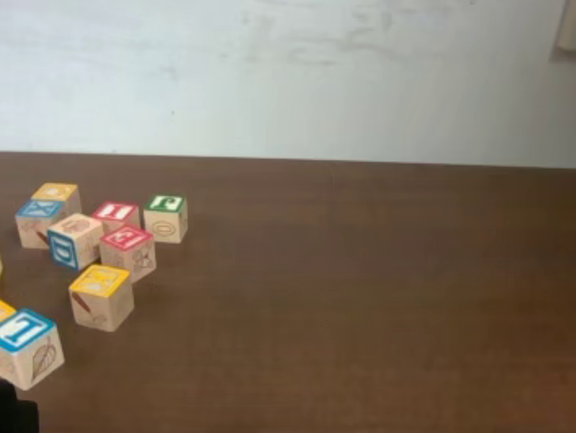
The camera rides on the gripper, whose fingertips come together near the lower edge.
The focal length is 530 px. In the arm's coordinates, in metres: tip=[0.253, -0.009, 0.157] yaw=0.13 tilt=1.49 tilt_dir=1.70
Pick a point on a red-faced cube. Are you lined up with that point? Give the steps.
Red-faced cube: at (126, 245)
Where the gripper would land if lowered straight down: below the picture
Error right in the picture ~ -0.116 m
Error up in the picture ~ 0.268 m
Picture right, in the arm's axes = (cos(yaw), sin(yaw)) = (cos(0.13), sin(0.13)) = (0.992, 0.130)
Picture up, in the arm's axes = (-sin(yaw), cos(yaw)) = (-0.130, 0.992)
Move = error right * picture right + error up * picture up = -0.116 * (0.992, 0.130) + 0.268 * (-0.130, 0.992) = (-0.150, 0.251) m
Target = tip + move = (0.253, -0.009) + (-0.150, 0.251) = (0.103, 0.242) m
Distance to move = sqrt((-0.150)**2 + 0.251**2) = 0.292 m
Lined up (within 0.02 m)? 0.292 >= 0.02, so no
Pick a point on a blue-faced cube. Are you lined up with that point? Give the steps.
Blue-faced cube: at (23, 348)
Where the gripper would land if lowered straight down: below the picture
Error right in the picture ~ -0.145 m
Error up in the picture ~ 0.157 m
Picture right, in the arm's axes = (cos(yaw), sin(yaw)) = (cos(0.13), sin(0.13)) = (0.992, 0.130)
Picture up, in the arm's axes = (-sin(yaw), cos(yaw)) = (-0.130, 0.992)
Move = error right * picture right + error up * picture up = -0.145 * (0.992, 0.130) + 0.157 * (-0.130, 0.992) = (-0.164, 0.137) m
Target = tip + move = (0.253, -0.009) + (-0.164, 0.137) = (0.089, 0.128) m
Distance to move = sqrt((-0.164)**2 + 0.137**2) = 0.214 m
Lined up (within 0.02 m)? 0.214 >= 0.02, so no
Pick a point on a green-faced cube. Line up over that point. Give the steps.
Green-faced cube: at (165, 213)
Where the gripper would land if lowered straight down: below the picture
Error right in the picture ~ -0.097 m
Error up in the picture ~ 0.322 m
Picture right, in the arm's axes = (cos(yaw), sin(yaw)) = (cos(0.13), sin(0.13)) = (0.992, 0.130)
Picture up, in the arm's axes = (-sin(yaw), cos(yaw)) = (-0.130, 0.992)
Move = error right * picture right + error up * picture up = -0.097 * (0.992, 0.130) + 0.322 * (-0.130, 0.992) = (-0.138, 0.307) m
Target = tip + move = (0.253, -0.009) + (-0.138, 0.307) = (0.115, 0.298) m
Distance to move = sqrt((-0.138)**2 + 0.307**2) = 0.337 m
Lined up already (within 0.02 m)? 0.337 >= 0.02, so no
